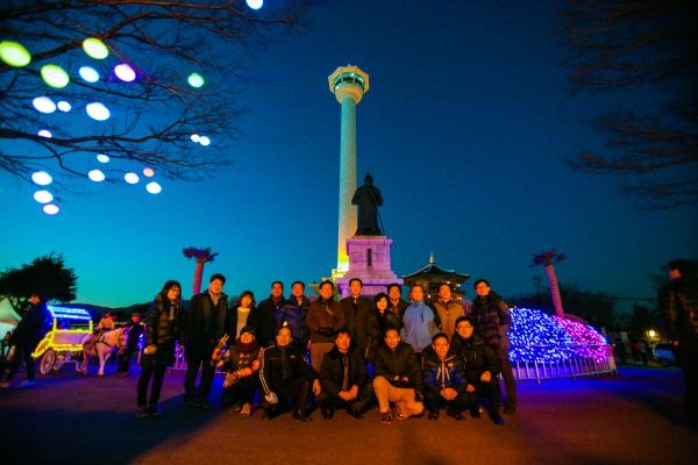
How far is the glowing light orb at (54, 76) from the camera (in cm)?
424.6
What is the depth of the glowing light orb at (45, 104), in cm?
450.8
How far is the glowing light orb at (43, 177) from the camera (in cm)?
527.0
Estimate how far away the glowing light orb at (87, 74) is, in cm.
489.1
